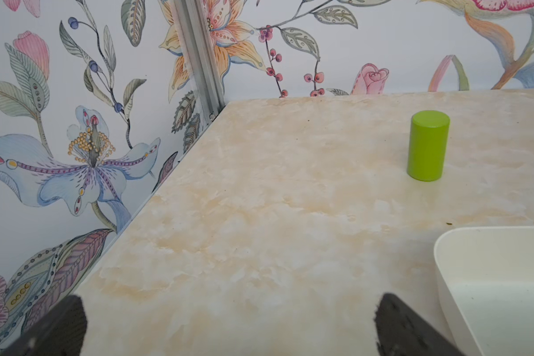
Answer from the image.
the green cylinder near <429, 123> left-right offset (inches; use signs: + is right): 7
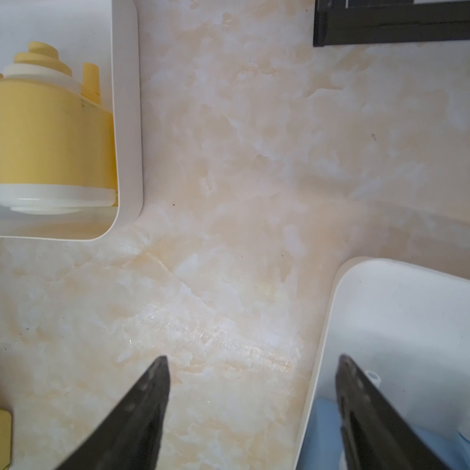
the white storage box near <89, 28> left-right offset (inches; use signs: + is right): -5
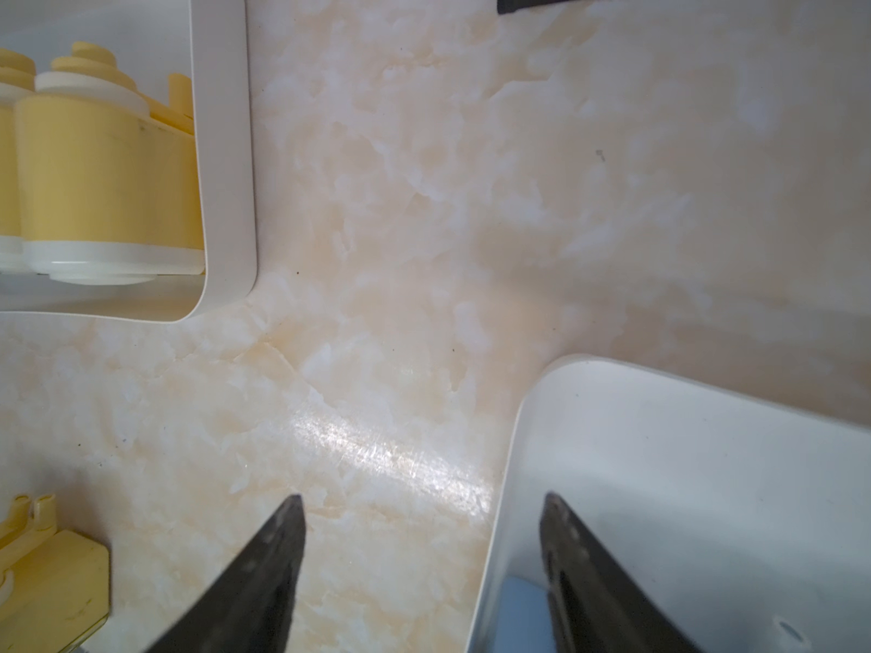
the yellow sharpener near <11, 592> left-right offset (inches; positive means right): -10
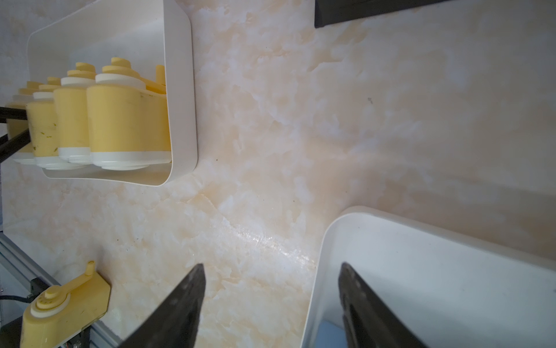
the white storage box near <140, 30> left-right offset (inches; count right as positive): -7
